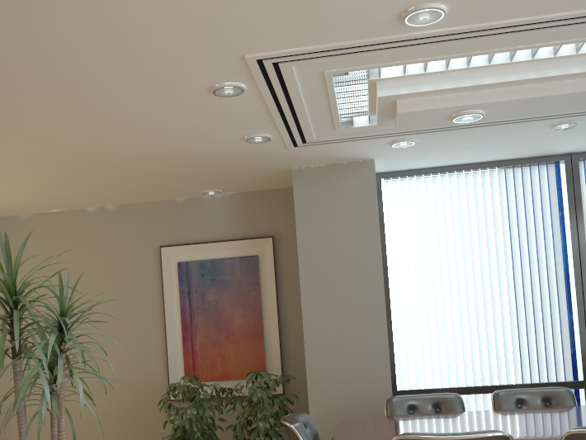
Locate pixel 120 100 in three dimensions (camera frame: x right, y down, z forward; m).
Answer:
(-1.14, -0.78, 4.83)

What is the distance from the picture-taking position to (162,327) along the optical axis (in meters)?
8.04

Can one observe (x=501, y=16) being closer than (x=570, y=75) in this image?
Yes

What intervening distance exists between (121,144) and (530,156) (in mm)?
4096

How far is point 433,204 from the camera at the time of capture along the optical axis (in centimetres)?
778

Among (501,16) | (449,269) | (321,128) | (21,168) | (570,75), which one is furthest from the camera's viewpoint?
(449,269)

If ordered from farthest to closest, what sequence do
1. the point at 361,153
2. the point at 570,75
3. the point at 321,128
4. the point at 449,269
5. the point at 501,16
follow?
1. the point at 449,269
2. the point at 361,153
3. the point at 321,128
4. the point at 570,75
5. the point at 501,16

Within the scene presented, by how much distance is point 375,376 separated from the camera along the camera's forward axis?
680 cm

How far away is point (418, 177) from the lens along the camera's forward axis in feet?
25.6

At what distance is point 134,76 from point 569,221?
485 cm

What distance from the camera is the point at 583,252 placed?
24.3 feet

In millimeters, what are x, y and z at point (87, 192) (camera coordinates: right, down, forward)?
(-2129, -284, 7528)

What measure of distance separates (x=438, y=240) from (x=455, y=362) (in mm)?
1271

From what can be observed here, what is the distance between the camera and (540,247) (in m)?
7.56

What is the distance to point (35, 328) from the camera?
11.1 feet

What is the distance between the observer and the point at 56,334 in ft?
10.4

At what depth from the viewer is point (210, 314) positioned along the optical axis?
313 inches

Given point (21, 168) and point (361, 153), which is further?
point (361, 153)

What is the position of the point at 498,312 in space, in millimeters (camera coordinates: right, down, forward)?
(2101, 950, 7517)

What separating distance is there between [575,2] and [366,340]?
3.70m

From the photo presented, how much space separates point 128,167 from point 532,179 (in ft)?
13.3

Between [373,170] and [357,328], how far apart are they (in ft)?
4.97

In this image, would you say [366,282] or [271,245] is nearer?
[366,282]
